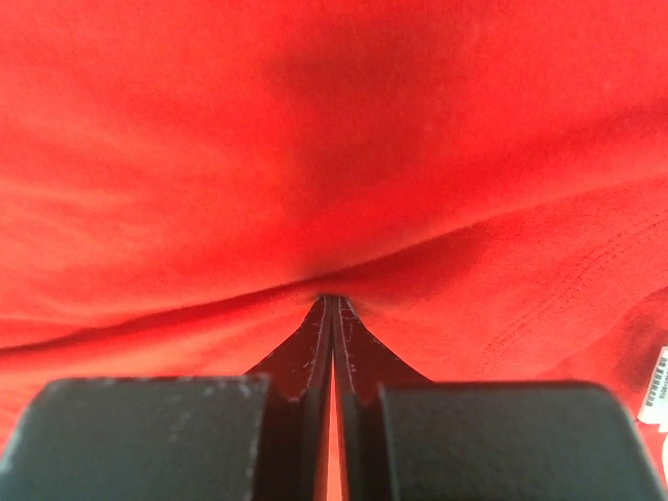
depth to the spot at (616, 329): 139 millimeters.
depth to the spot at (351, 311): 124 millimeters.
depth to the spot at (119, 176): 122 millimeters.
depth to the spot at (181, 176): 122 millimeters.
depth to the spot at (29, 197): 125 millimeters.
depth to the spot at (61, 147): 116 millimeters.
